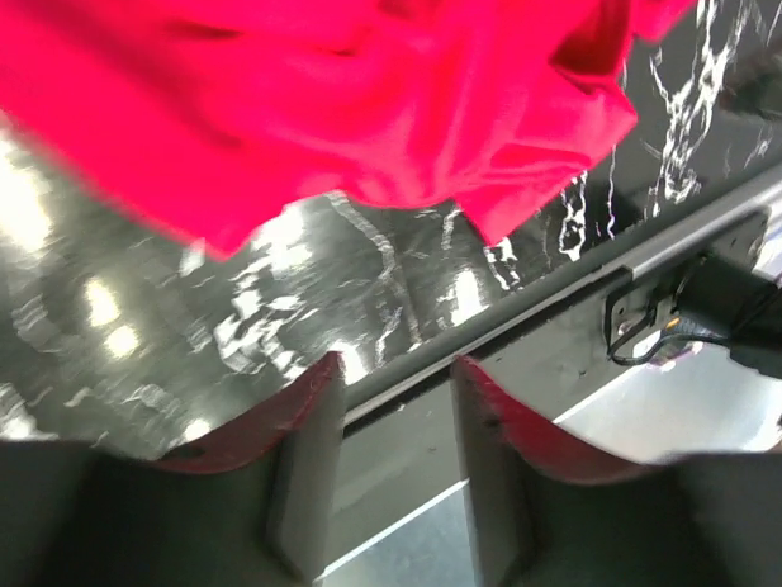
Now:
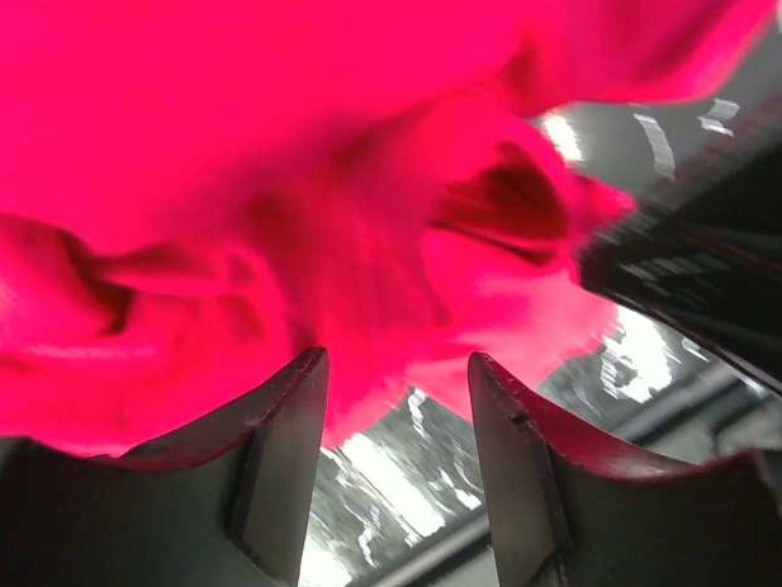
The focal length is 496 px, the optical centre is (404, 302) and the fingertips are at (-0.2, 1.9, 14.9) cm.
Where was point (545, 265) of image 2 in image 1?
[591, 94]
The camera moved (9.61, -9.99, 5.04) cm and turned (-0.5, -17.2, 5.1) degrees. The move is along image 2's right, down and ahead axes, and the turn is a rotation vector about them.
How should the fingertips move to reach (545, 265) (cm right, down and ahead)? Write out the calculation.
Match in image 1: (591, 94)
Lens distortion: small
Corrected for the turn = (591, 94) rotated by (0.5, 17.2, -5.1) degrees = (765, 25)
Shift in y = 25 − 265 = -240 px
Pixels from centre = 25 − 302 = -277 px
Depth = (focal length × move down − pixels from centre × move ahead) ÷ shift = (496 × (-9.99) − (-277) × 5.04) ÷ (-240) = (-4955.04 − (-1396.08)) ÷ (-240) = -3558.96 ÷ (-240) = 14.8 cm
Right of the camera = (x − centre x) × depth ÷ focal length = (545 − 404) × 14.8 ÷ 496 = 4.2 cm
Down from the camera = (y − centre y) × depth ÷ focal length = (265 − 302) × 14.8 ÷ 496 = -1.1 cm
From the fingertips = (right, down, depth) − fingertips = (4.2, -1.1, 14.8) − (-0.2, 1.9, 14.9) = (4.4, -3.0, -0.1) cm
Between the fingers? no
